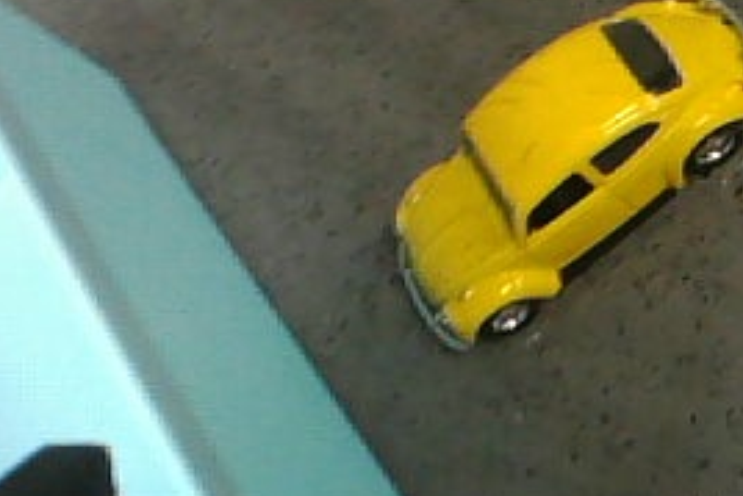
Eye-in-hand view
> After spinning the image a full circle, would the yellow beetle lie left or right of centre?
right
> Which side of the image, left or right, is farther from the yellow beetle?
left
